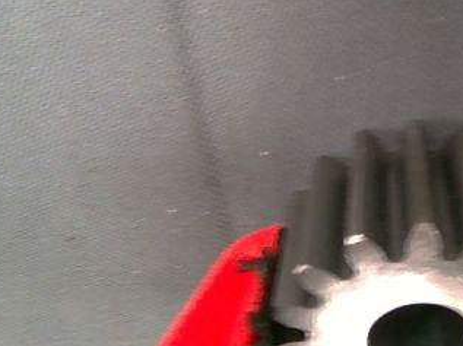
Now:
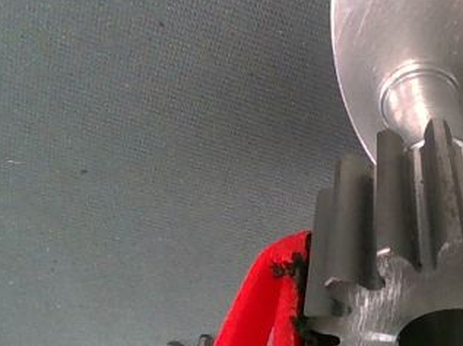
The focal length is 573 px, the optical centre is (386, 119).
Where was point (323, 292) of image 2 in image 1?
on the gripper
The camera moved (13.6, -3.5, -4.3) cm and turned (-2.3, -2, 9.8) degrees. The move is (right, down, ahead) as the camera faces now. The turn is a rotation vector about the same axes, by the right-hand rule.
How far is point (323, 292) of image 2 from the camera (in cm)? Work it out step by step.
Match in image 1: it moves with the camera, so can't triangulate
Depth ≈ 7.6 cm
